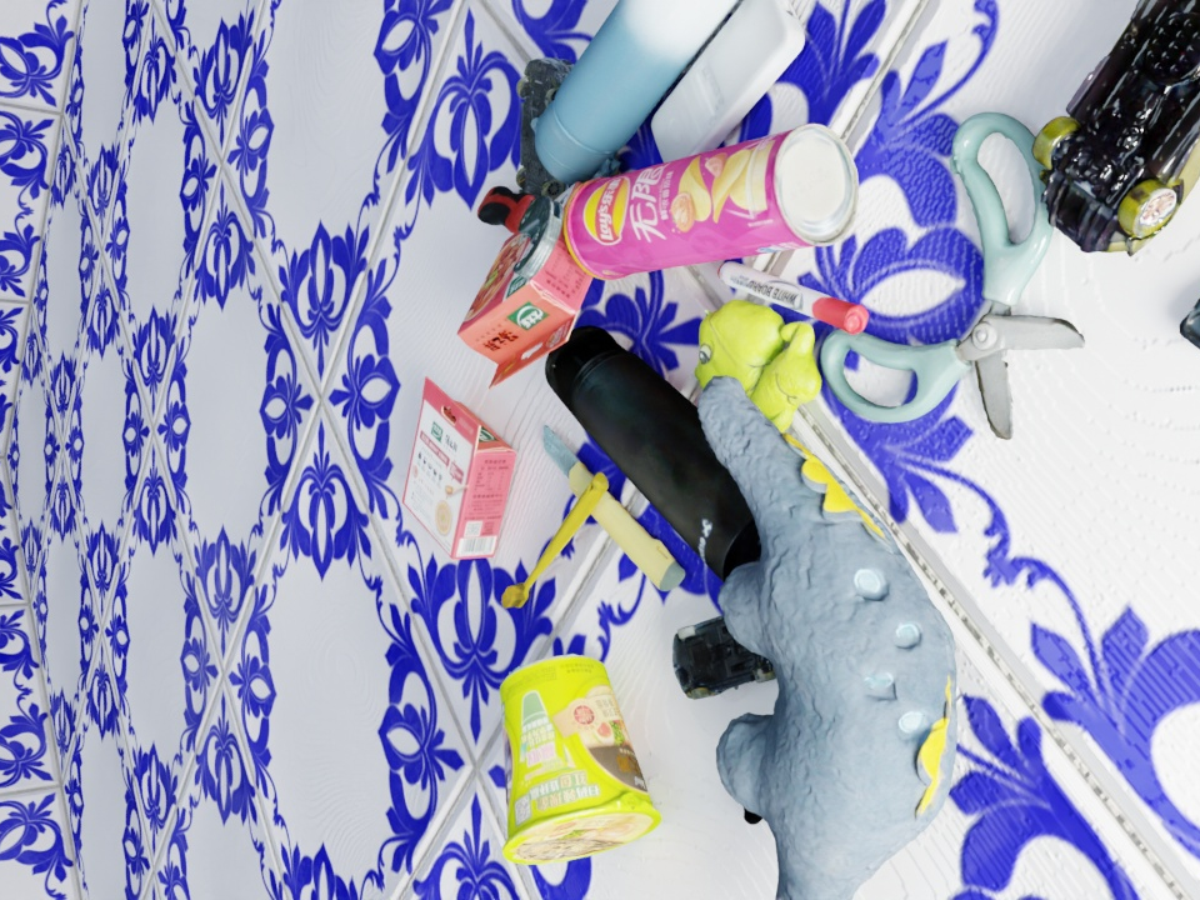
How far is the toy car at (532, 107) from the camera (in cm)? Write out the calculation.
Opposite edges: (544, 57), (540, 196)
Actual span across the line of sight: about 10.9 cm
Span in the image = sqrt((544 - 540)^2 + (196 - 57)^2) = 139 px
Focal length: about 1150 px
Depth = focal length * actual span / span in the image = 1150 * 10.9 / 139 = 90.2 cm
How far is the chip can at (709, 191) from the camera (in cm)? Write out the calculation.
Opposite edges: (567, 250), (858, 174)
Actual span across the line of sight: about 19.0 cm
Span in the image = sqrt((858 - 567)^2 + (250 - 174)^2) = 301 px
Depth = focal length * actual span / span in the image = 1150 * 19.0 / 301 = 72.6 cm
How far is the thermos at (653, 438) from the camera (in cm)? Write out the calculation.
Opposite edges: (567, 340), (760, 551)
Actual span across the line of sight: about 19.1 cm
Span in the image = sqrt((760 - 567)^2 + (551 - 340)^2) = 286 px
Depth = focal length * actual span / span in the image = 1150 * 19.1 / 286 = 76.8 cm
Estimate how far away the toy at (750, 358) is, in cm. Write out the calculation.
Opposite edges: (700, 323), (820, 390)
Actual span across the line of sight: about 8.6 cm
Span in the image = sqrt((820 - 700)^2 + (390 - 323)^2) = 137 px
Depth = focal length * actual span / span in the image = 1150 * 8.6 / 137 = 72.2 cm
